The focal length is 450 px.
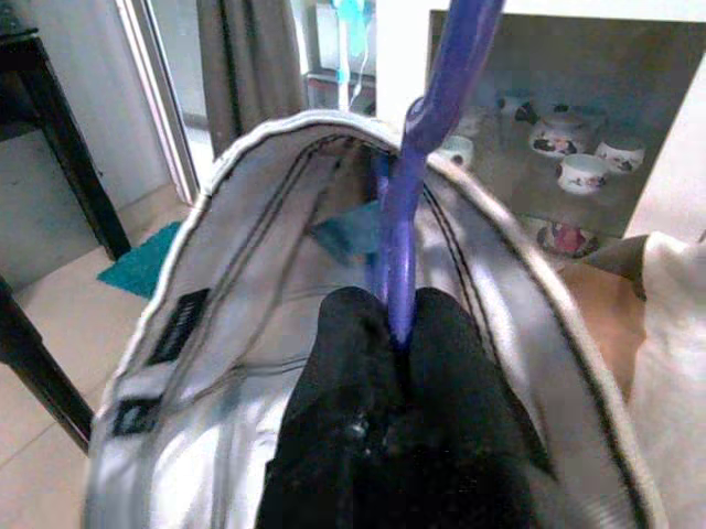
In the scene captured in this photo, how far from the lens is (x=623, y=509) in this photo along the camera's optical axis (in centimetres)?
7.7

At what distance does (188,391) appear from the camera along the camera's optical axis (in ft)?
0.518

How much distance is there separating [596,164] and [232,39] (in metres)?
0.699

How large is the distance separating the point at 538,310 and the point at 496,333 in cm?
1.2

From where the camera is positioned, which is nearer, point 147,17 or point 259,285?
point 259,285

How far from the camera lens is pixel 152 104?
142.9 cm

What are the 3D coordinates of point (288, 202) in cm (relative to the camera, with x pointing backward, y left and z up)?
(-12.8, 1.8, 1.7)

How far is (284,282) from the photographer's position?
15.0cm

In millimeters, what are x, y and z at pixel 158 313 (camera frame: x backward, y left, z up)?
(-134, 58, -16)

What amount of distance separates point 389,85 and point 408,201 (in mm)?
488

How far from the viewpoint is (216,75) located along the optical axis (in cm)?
92.8

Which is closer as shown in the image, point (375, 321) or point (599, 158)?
point (375, 321)

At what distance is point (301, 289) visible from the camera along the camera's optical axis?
0.154m

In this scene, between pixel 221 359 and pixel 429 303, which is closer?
pixel 429 303

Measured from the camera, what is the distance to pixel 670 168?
1.448 ft

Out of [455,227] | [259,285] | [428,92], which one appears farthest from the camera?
[259,285]

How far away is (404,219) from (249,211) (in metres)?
0.053

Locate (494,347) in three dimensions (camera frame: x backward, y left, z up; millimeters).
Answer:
(-98, -31, -19)

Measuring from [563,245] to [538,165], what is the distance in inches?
4.57

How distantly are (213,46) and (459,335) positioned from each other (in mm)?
981

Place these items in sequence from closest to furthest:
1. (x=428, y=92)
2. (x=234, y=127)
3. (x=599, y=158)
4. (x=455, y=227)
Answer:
(x=428, y=92) < (x=455, y=227) < (x=599, y=158) < (x=234, y=127)

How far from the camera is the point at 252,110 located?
0.927 meters

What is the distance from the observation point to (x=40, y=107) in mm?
1147
